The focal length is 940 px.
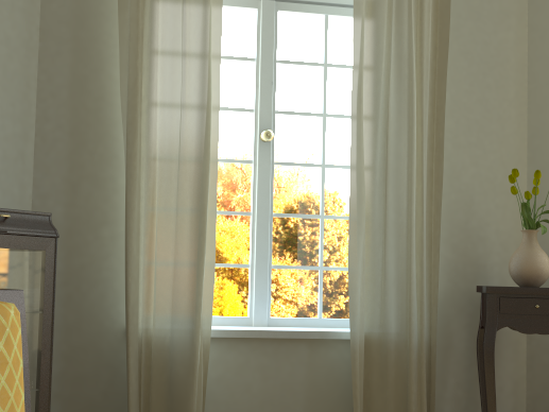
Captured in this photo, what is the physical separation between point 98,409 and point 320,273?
4.75ft

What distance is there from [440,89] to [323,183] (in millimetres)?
835

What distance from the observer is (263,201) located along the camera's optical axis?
17.1 ft

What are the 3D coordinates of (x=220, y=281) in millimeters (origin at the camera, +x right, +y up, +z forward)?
(-299, -418, 5170)

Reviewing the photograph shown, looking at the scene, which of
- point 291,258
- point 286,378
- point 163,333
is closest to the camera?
point 163,333

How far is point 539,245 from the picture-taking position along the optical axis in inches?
206

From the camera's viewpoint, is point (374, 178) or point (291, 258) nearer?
point (374, 178)

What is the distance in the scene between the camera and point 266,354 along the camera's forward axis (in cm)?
488

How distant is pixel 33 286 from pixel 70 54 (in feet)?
4.54

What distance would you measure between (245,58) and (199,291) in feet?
4.80

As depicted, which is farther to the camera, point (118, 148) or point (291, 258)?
point (291, 258)

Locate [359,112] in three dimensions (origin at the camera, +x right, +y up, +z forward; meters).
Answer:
(0.44, 0.49, 4.91)

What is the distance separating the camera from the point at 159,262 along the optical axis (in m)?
4.63

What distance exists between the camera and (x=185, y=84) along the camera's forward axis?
4.65 meters

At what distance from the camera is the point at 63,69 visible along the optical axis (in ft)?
15.5

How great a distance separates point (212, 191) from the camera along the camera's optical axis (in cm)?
470

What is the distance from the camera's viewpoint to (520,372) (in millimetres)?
5218

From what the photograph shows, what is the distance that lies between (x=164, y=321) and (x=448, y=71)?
82.2 inches

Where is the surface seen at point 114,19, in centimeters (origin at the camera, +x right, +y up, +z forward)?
(-82, 96, 481)

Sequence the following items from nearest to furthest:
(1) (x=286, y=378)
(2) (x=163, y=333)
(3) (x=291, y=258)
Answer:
(2) (x=163, y=333) → (1) (x=286, y=378) → (3) (x=291, y=258)

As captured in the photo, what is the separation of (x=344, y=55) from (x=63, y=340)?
2.25 metres

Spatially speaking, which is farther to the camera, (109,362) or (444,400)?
(444,400)

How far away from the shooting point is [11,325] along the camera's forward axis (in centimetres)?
203
